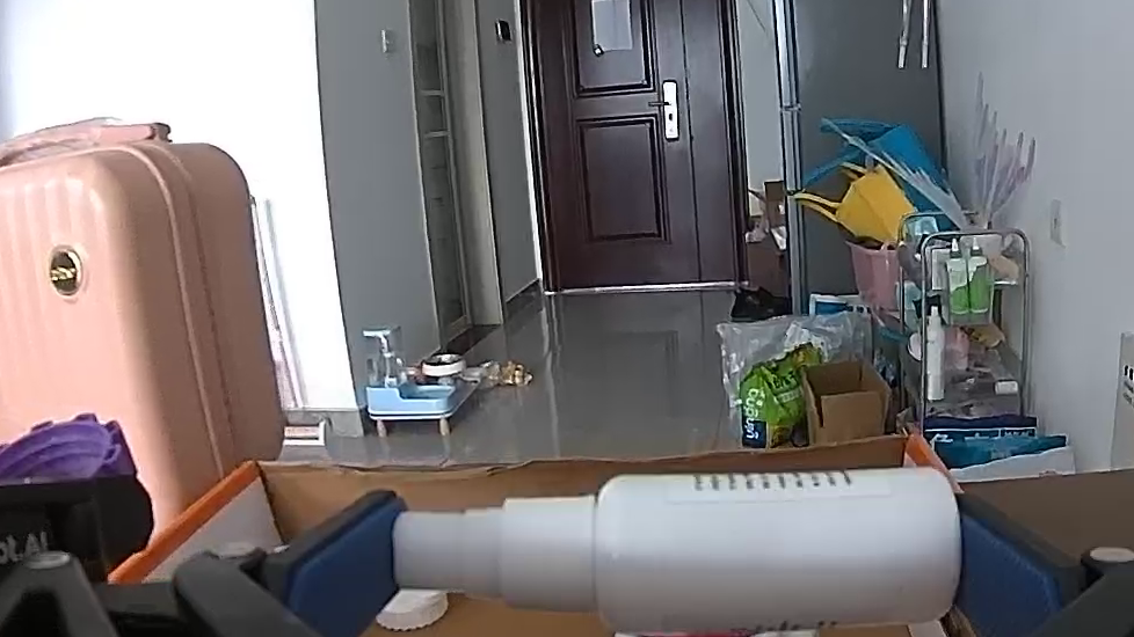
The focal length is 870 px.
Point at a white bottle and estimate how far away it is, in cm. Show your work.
Position in the image: (707, 553)
Edge pixels: (675, 476), (679, 632)
Size in the image = sqrt((679 - 675)^2 + (632 - 476)^2) = 156 px
Physical size: about 2.4 cm
Depth = focal length * physical size / size in the image = 870 * 2.4 / 156 = 13.4 cm
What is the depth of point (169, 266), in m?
0.408
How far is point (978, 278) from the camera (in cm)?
175.5
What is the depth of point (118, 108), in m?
2.596
